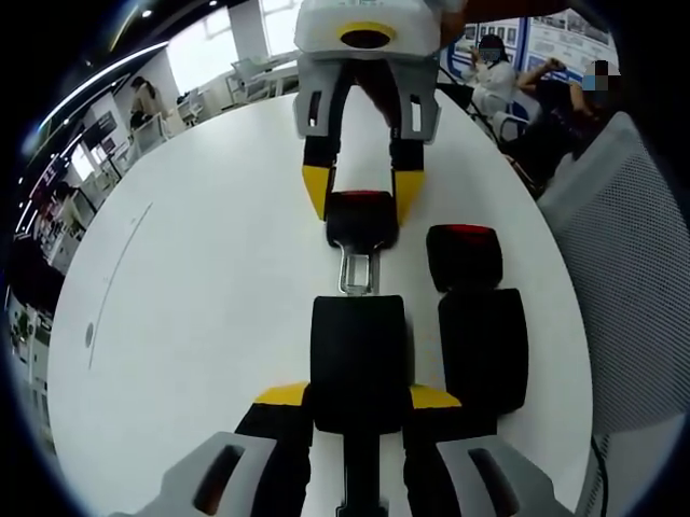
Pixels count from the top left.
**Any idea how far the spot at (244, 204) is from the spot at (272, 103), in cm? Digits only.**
39.5

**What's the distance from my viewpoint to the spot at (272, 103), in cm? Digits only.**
41.1

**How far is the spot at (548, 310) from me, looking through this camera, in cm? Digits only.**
13.8

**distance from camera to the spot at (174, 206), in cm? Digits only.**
23.2

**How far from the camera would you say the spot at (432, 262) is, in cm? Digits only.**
14.7

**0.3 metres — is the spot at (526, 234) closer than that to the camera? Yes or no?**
yes

